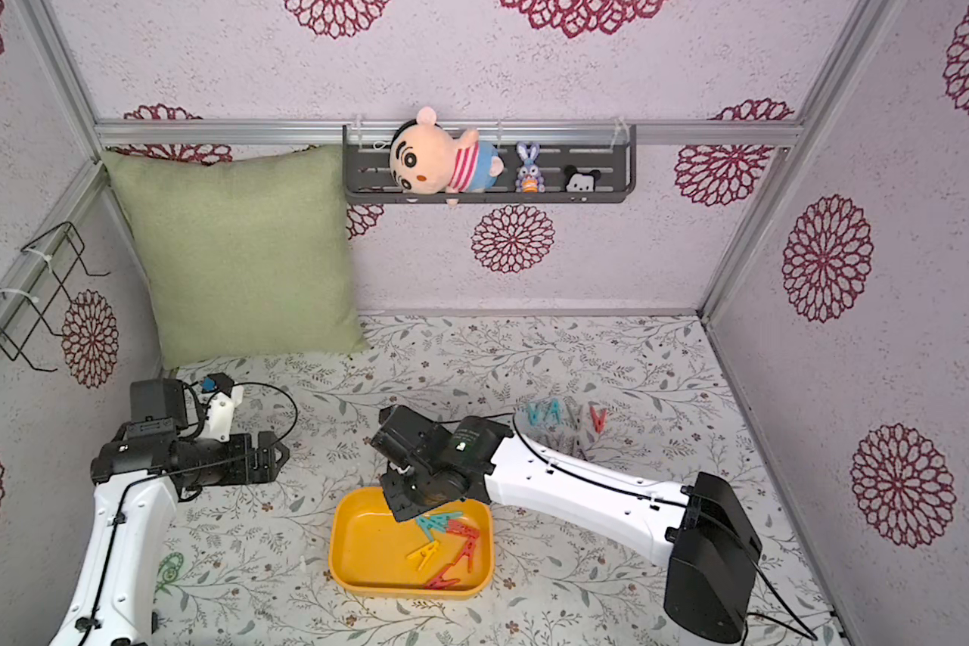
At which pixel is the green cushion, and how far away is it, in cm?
(279, 229), 96.7 cm
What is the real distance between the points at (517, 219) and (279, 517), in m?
0.72
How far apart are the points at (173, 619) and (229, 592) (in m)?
0.09
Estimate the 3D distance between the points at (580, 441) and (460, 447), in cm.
51.8
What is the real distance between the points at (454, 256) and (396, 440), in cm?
64.4
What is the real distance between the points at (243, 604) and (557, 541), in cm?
50.2
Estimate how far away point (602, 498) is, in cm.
50.6
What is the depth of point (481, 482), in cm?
56.2
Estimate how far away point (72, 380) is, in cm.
92.9
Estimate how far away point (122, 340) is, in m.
1.08
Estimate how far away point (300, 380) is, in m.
1.13
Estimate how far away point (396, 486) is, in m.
0.73
